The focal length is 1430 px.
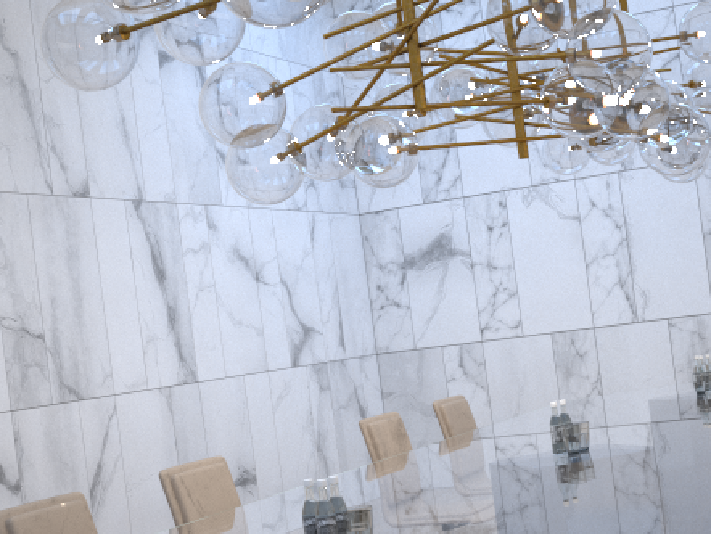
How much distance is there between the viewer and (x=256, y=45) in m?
11.4

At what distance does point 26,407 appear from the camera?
822 cm

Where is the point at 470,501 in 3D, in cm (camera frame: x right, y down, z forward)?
(38, 76, 463)

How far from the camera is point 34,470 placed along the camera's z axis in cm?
821

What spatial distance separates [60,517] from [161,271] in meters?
4.83

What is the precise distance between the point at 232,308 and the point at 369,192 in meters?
2.59

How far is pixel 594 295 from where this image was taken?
38.6 ft

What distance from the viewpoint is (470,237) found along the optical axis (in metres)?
12.2

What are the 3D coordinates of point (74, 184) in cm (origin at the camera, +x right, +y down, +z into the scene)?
(-173, -51, 894)

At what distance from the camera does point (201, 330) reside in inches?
395

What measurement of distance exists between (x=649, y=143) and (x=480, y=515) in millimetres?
1830

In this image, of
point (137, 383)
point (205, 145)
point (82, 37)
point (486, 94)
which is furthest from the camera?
point (205, 145)

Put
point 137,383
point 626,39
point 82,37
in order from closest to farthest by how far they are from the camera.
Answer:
point 82,37 → point 626,39 → point 137,383

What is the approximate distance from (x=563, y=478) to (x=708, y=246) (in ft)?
22.5

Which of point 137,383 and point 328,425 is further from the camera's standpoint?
point 328,425

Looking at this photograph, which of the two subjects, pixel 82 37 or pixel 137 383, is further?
pixel 137 383

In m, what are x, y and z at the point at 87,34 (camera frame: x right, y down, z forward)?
(-0.75, -0.66, 4.09)

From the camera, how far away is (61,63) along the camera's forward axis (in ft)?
13.6

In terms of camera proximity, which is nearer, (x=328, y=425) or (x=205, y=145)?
(x=205, y=145)

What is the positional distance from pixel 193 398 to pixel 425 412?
3.15 meters

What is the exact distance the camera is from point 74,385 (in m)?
8.65

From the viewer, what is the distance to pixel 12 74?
28.0 feet

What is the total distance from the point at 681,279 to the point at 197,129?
13.4ft
